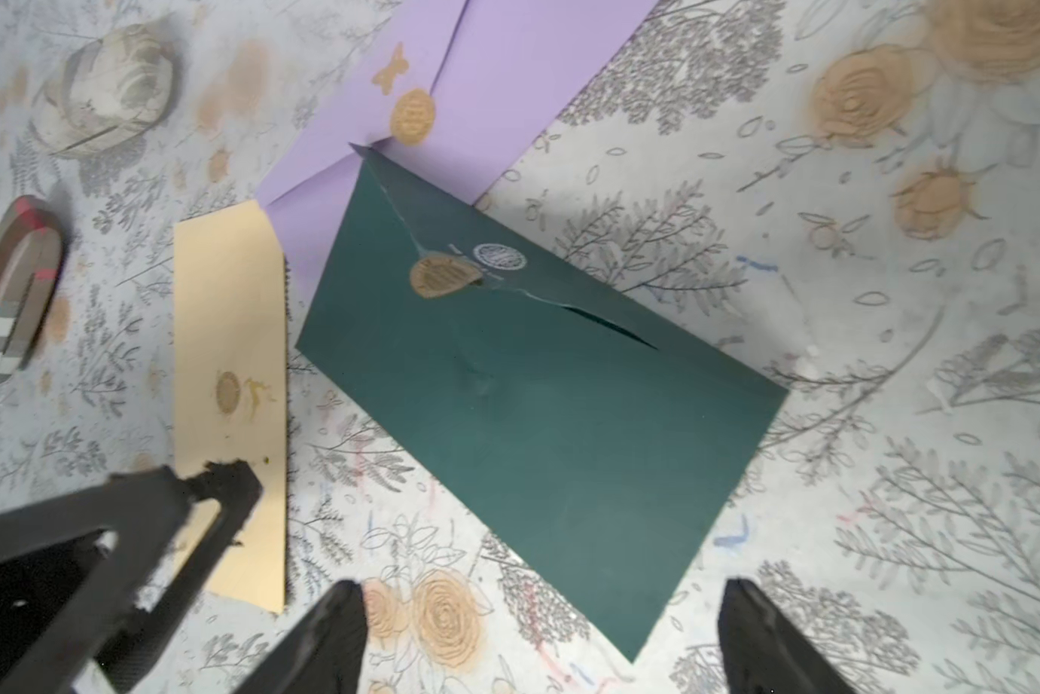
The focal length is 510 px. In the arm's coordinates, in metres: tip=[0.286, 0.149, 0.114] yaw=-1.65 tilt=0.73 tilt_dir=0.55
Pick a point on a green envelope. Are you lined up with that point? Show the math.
Green envelope: pixel (531, 415)
Spot straight below the gripper: (673, 499)
Error right in the picture ≈ -0.058 m
Error up in the picture ≈ 0.025 m
Picture right, in the arm's axes = (cos(yaw), sin(yaw)) = (cos(-1.65), sin(-1.65)) = (-0.079, -0.997)
Picture up, in the arm's axes = (-sin(yaw), cos(yaw)) = (0.997, -0.079)
Move = error right × picture right + error up × picture up = -0.058 × (-0.079, -0.997) + 0.025 × (0.997, -0.079) = (0.030, 0.056) m
Goal = tip + move = (0.286, 0.149) + (0.030, 0.056) = (0.316, 0.205) m
Distance to move = √(0.030² + 0.056²) = 0.064 m
Lined up (within 0.02 m)? 0.064 ≥ 0.02, so no
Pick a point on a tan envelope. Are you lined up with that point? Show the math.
Tan envelope: pixel (230, 351)
Spot straight below the gripper: (673, 499)
Error right in the picture ≈ -0.268 m
Error up in the picture ≈ 0.053 m
Picture right, in the arm's axes = (cos(yaw), sin(yaw)) = (cos(-1.65), sin(-1.65)) = (-0.079, -0.997)
Picture up, in the arm's axes = (-sin(yaw), cos(yaw)) = (0.997, -0.079)
Move = error right × picture right + error up × picture up = -0.268 × (-0.079, -0.997) + 0.053 × (0.997, -0.079) = (0.074, 0.263) m
Goal = tip + move = (0.286, 0.149) + (0.074, 0.263) = (0.360, 0.412) m
Distance to move = √(0.074² + 0.263²) = 0.273 m
Lined up (within 0.02 m)? 0.273 ≥ 0.02, so no
